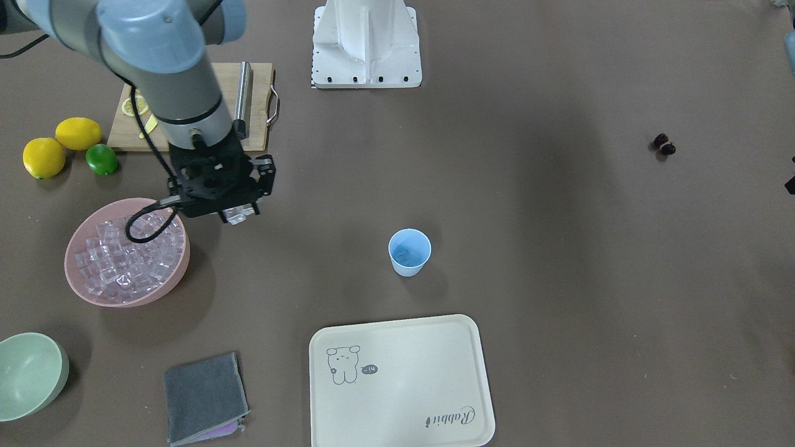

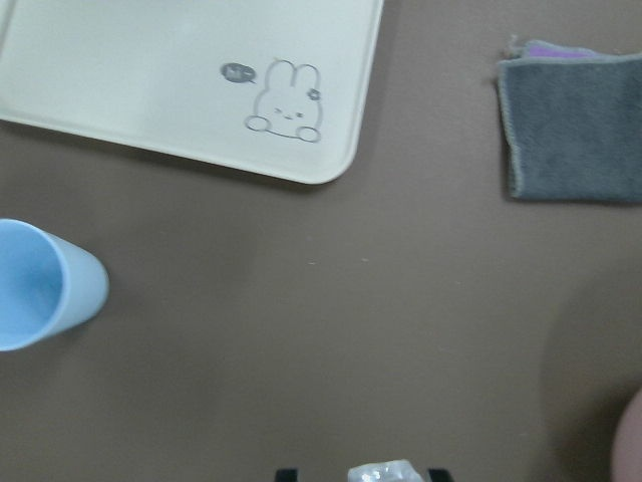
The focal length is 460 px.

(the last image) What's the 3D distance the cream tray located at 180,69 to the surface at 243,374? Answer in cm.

24.5

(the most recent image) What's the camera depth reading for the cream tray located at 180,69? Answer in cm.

37.3

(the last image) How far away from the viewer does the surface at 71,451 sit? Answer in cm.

33.7

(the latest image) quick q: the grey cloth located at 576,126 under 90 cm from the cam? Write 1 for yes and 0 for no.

1

